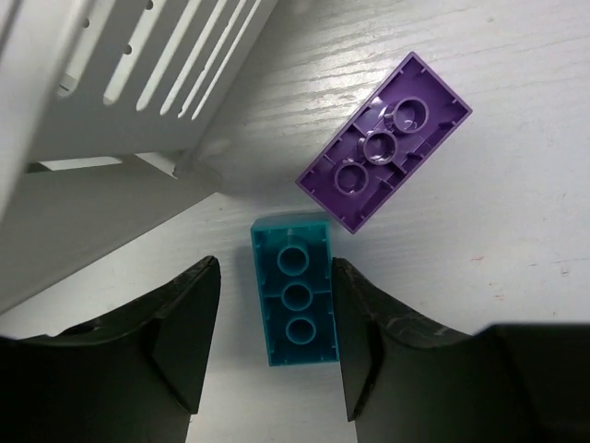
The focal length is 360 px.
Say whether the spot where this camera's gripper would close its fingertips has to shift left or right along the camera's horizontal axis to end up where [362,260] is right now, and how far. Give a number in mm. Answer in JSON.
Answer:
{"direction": "right", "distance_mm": 40}

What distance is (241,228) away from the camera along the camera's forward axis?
17.1 centimetres

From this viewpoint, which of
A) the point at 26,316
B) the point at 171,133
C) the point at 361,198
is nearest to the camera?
the point at 171,133

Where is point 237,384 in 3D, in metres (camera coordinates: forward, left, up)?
(0.190, 0.027, -0.084)

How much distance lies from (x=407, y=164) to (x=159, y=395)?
0.114 m

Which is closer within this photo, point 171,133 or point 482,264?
point 171,133

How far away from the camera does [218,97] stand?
13.7 centimetres

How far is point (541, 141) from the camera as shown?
153 mm

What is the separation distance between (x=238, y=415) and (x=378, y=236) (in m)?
0.123

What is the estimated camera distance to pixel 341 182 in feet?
0.477

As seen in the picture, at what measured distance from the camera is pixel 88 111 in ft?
0.206

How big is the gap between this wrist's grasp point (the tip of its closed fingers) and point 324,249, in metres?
0.021

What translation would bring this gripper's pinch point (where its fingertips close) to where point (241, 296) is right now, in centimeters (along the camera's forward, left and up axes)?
(2.9, 1.8, -1.9)

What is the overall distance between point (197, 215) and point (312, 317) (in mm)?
71

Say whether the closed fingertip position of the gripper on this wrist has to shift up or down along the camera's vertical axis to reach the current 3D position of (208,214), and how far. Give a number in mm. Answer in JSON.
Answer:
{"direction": "up", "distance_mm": 22}

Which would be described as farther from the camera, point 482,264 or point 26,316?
point 26,316

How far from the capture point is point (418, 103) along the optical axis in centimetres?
13.3

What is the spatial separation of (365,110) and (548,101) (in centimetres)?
8.0

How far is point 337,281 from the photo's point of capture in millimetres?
125

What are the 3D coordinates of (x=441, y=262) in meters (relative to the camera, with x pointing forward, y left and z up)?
(0.168, -0.071, -0.017)

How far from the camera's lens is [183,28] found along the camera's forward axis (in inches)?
2.99

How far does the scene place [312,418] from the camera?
19.2 cm

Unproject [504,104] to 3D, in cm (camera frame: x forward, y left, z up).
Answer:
(15.1, -9.1, 5.1)

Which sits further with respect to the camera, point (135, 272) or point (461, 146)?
point (135, 272)

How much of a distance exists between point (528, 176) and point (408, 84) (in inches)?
2.83

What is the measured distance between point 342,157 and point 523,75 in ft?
0.272

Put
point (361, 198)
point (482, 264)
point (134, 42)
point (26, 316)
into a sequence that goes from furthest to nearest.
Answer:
point (26, 316) → point (482, 264) → point (361, 198) → point (134, 42)
